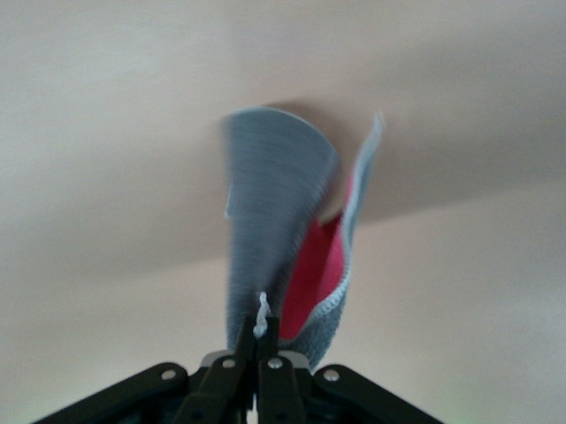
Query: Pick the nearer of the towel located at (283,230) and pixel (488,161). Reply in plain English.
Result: Of the towel located at (283,230) and pixel (488,161), the lower depth value goes to the towel located at (283,230).
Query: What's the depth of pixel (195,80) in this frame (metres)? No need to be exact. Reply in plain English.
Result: The range from the camera to pixel (195,80) is 0.31 metres.
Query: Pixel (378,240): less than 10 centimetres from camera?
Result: No
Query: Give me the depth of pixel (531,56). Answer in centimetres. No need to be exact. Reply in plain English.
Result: In camera coordinates, pixel (531,56) has a depth of 28 centimetres.
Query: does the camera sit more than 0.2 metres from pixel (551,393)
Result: Yes
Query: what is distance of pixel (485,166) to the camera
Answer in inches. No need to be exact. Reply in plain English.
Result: The range from the camera to pixel (485,166) is 13 inches.
